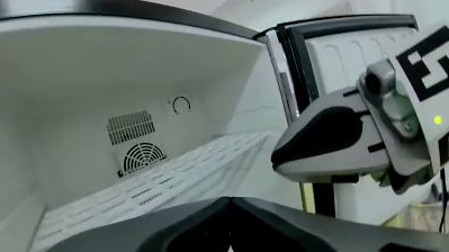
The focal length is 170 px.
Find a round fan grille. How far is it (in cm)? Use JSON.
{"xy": [141, 159], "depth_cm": 28.8}
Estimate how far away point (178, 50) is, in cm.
19.3
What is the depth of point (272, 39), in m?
0.28
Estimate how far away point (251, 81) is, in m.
0.31
